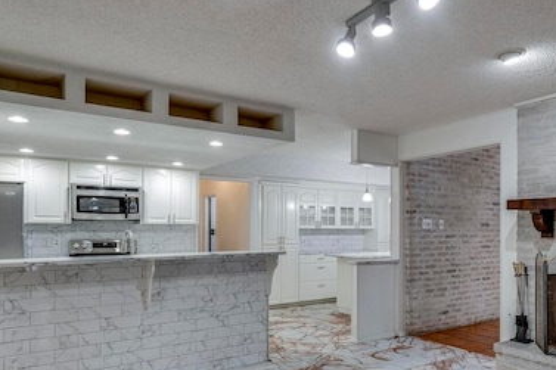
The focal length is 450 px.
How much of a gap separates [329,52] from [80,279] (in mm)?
2533

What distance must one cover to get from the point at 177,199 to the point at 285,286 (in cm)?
227

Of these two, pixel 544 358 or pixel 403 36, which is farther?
pixel 544 358

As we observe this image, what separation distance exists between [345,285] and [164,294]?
3.38m

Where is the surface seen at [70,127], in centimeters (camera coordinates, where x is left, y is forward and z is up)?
(171, 420, 46)

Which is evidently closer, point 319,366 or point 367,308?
point 319,366

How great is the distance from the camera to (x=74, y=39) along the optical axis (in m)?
3.08

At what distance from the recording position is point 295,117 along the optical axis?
4.79 m

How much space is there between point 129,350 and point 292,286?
409 cm

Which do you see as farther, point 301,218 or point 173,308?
point 301,218

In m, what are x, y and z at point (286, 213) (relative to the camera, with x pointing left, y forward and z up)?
(-0.18, 7.72, -0.49)

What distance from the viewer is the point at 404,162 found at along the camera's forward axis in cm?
547

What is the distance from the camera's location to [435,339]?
16.6ft

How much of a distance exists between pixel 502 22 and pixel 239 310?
10.7ft

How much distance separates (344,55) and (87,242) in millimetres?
4865

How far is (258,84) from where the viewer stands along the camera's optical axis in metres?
3.78

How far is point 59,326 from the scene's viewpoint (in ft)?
11.8

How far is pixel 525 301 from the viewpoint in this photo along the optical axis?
372cm

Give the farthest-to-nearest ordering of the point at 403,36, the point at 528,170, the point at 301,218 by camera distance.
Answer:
the point at 301,218
the point at 528,170
the point at 403,36

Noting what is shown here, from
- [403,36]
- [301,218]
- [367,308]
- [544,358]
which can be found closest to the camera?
[403,36]

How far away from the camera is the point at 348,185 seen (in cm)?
840

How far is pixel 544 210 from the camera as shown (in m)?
3.50

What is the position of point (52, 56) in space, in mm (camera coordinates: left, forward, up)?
(1469, 3401, 838)
